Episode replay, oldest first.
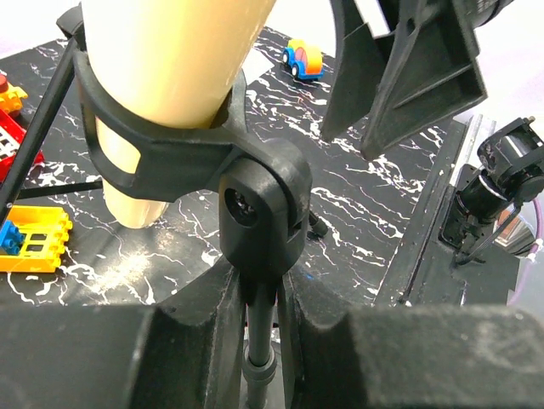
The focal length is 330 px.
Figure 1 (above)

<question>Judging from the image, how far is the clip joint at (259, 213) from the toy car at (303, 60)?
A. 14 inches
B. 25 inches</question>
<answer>B. 25 inches</answer>
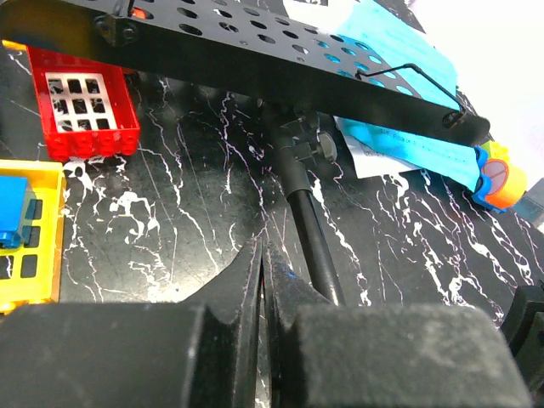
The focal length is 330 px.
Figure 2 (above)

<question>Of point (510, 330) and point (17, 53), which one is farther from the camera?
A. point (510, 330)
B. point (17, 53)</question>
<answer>B. point (17, 53)</answer>
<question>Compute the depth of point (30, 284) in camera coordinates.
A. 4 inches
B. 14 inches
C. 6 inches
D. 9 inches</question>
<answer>D. 9 inches</answer>
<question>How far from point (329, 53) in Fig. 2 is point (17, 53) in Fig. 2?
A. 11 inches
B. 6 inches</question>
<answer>A. 11 inches</answer>
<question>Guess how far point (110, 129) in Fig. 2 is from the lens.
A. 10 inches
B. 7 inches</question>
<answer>A. 10 inches</answer>
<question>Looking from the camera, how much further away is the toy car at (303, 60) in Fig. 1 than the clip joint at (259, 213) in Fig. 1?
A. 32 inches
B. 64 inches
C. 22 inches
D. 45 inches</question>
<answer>C. 22 inches</answer>
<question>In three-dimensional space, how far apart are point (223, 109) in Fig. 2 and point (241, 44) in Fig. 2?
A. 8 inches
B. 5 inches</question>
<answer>B. 5 inches</answer>
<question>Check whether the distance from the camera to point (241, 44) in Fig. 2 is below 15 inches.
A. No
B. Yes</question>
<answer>B. Yes</answer>
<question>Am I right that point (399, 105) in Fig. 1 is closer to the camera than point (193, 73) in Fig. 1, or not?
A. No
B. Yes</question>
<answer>A. No</answer>
